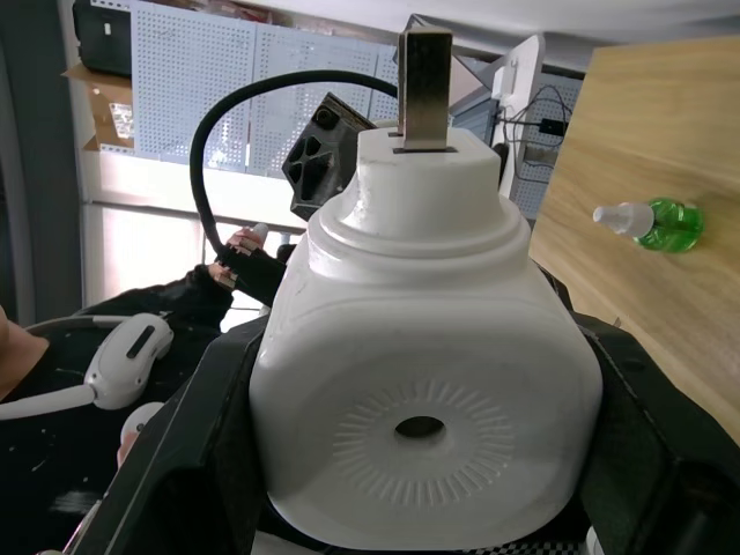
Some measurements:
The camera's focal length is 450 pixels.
Q1. Camera distance of the spot at pixel [705, 416]? Give it in m.
A1. 0.061

Q2. closer one? the spot at pixel [656, 140] / the spot at pixel [375, 489]
A2. spot at pixel [375, 489]

Q3. Quick one: depth of the spot at pixel [637, 433]? Give it in m.
A3. 0.063

